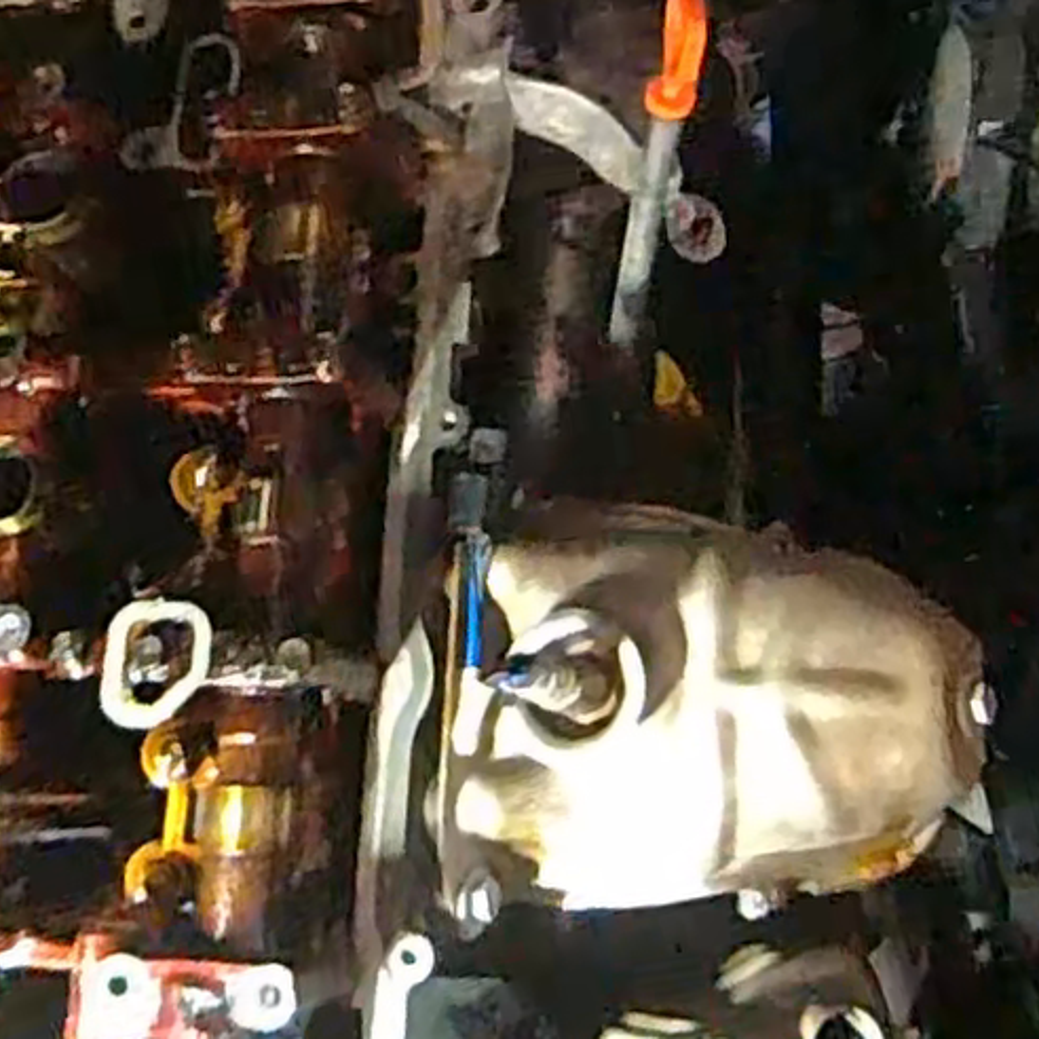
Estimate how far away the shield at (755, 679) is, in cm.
43.6
